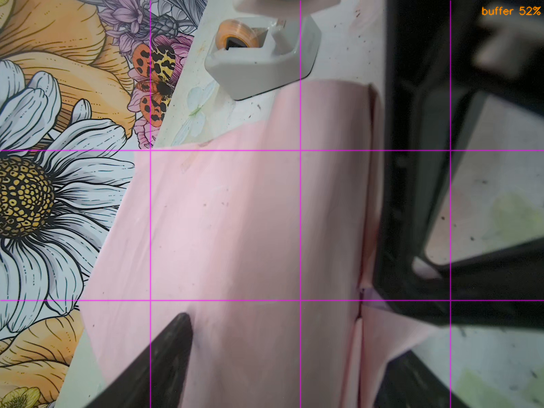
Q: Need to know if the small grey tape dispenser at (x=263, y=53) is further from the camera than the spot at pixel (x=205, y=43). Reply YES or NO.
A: NO
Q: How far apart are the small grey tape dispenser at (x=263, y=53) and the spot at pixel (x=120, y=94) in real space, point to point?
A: Approximately 13.0 in
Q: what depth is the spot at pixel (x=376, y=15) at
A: Approximately 7.1 in
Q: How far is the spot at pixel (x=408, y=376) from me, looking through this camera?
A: Approximately 2.5 in
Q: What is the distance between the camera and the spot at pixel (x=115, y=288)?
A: Approximately 7.3 in
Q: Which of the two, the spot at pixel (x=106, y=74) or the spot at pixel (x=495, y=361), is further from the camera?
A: The spot at pixel (x=106, y=74)
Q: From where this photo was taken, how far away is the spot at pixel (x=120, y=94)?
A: Approximately 16.0 in
